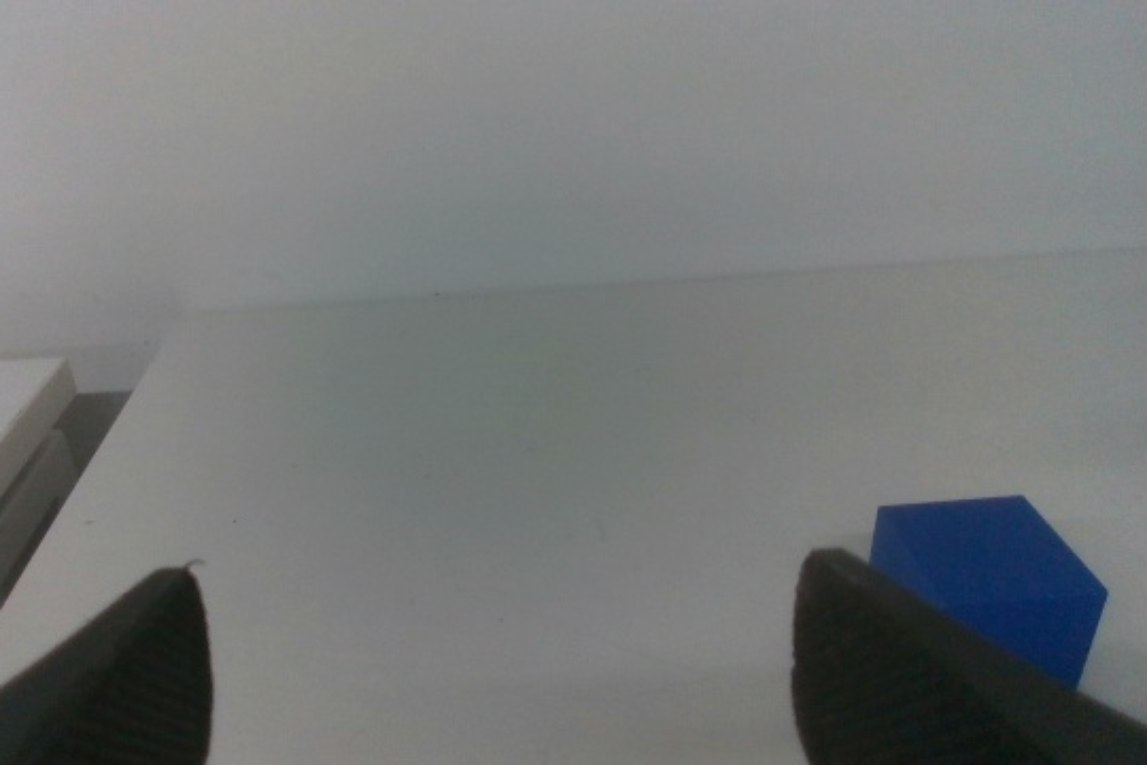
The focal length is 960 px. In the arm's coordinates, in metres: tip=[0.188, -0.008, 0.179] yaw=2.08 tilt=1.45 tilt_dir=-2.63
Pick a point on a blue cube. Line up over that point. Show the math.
Blue cube: at (980, 585)
Spot straight below the gripper: below the picture
Error right in the picture: about 0.141 m
Error up in the picture: about 0.130 m
Picture right, in the arm's axes = (cos(yaw), sin(yaw)) = (cos(2.08), sin(2.08)) = (-0.487, 0.873)
Picture up, in the arm's axes = (-sin(yaw), cos(yaw)) = (-0.873, -0.487)
Move = error right * picture right + error up * picture up = 0.141 * (-0.487, 0.873) + 0.130 * (-0.873, -0.487) = (-0.182, 0.060) m
Goal = tip + move = (0.188, -0.008) + (-0.182, 0.060) = (0.006, 0.052) m
Length of the move = sqrt((-0.182)^2 + 0.060^2) = 0.192 m
Lined up already (within 0.02 m)? 0.192 >= 0.02, so no
